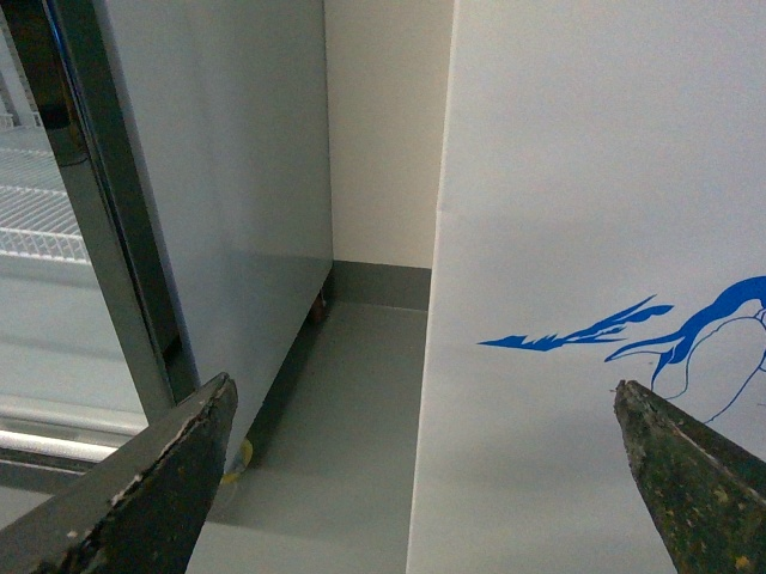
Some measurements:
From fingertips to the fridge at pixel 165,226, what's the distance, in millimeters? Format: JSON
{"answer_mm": 356}
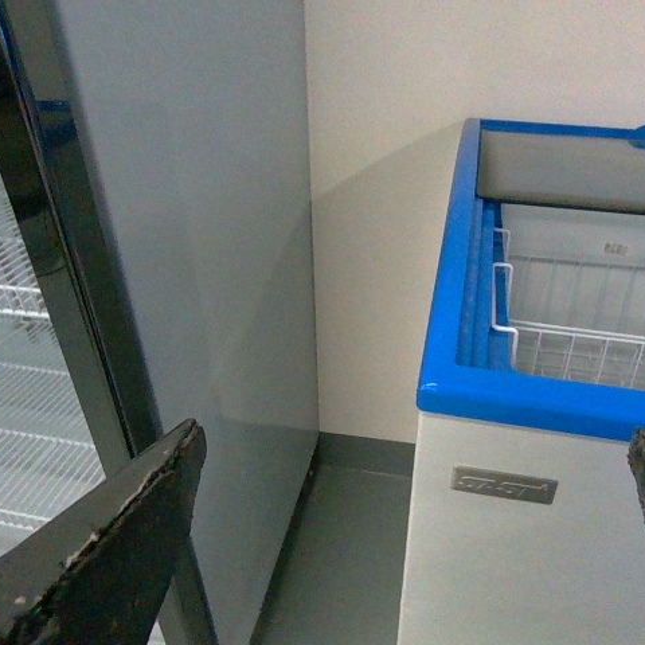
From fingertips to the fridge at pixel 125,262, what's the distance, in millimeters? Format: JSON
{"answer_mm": 357}
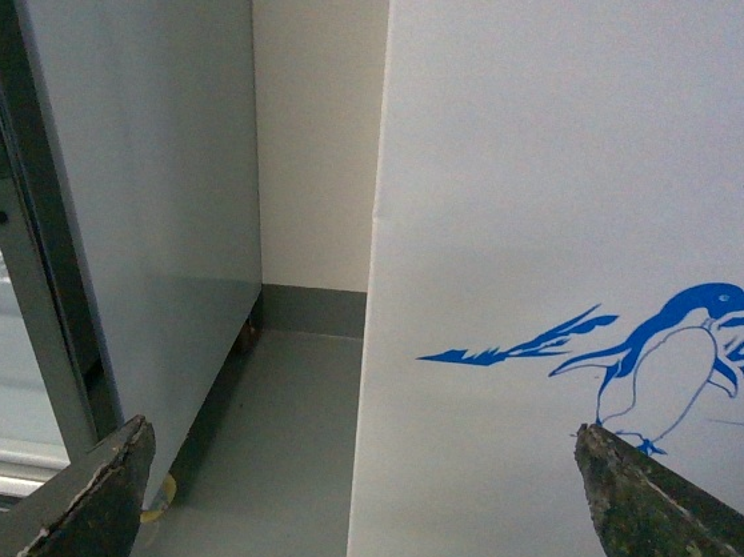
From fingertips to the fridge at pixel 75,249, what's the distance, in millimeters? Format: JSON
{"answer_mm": 361}
